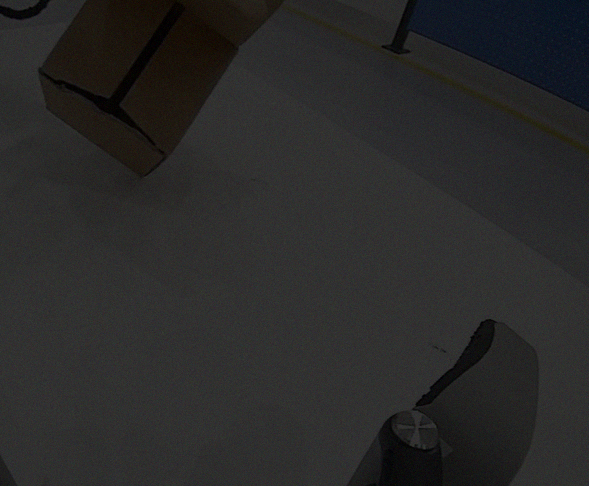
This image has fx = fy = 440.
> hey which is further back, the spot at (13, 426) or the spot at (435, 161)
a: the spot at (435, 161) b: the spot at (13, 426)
a: the spot at (435, 161)
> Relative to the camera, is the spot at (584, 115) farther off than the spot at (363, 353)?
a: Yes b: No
a: Yes
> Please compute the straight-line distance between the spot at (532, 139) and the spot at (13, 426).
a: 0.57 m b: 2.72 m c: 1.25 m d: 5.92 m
b: 2.72 m
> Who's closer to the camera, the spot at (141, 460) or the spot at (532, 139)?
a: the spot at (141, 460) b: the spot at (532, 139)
a: the spot at (141, 460)
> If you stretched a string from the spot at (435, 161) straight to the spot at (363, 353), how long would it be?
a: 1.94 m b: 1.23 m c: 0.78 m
a: 1.94 m
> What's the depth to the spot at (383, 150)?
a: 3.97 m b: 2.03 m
b: 2.03 m
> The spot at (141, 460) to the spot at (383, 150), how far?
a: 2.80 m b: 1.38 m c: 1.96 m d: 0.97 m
c: 1.96 m
